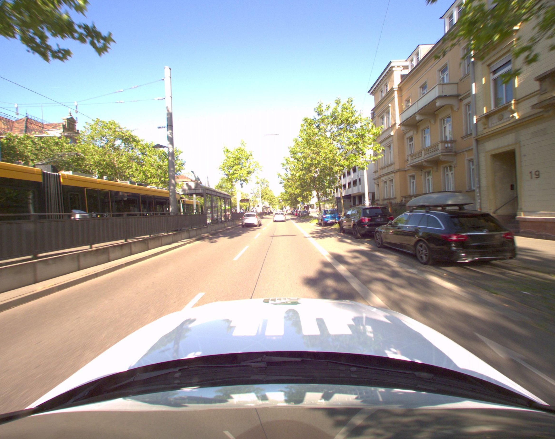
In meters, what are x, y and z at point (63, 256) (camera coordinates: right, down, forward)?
(-4.96, 0.84, 5.43)

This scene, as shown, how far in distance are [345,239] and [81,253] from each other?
33.5 ft

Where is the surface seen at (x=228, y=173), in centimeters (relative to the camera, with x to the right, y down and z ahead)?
(-678, -631, 3224)

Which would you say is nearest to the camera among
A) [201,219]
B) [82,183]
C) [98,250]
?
[98,250]

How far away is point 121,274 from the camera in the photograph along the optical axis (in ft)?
19.3

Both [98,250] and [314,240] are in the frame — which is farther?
[314,240]

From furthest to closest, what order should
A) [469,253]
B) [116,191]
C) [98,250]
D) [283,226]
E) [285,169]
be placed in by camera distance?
1. [285,169]
2. [283,226]
3. [116,191]
4. [98,250]
5. [469,253]

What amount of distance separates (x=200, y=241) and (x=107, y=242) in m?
5.03

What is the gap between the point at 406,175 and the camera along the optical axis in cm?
2465

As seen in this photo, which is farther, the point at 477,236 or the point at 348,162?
the point at 348,162

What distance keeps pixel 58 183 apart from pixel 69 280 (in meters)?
6.76

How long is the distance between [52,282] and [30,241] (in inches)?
38.9

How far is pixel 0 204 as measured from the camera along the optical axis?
927 centimetres

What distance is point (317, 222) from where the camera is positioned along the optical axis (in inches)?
1037

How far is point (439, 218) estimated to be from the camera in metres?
5.95

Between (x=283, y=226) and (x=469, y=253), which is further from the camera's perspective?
(x=283, y=226)

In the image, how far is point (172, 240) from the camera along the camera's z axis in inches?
428

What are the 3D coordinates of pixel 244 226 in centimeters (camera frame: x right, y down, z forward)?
(-346, 67, 2423)

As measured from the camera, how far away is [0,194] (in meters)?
9.26

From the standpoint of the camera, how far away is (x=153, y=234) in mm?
10185

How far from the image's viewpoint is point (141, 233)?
8677 mm

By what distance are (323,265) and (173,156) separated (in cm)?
959

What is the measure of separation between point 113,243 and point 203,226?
8.06 meters
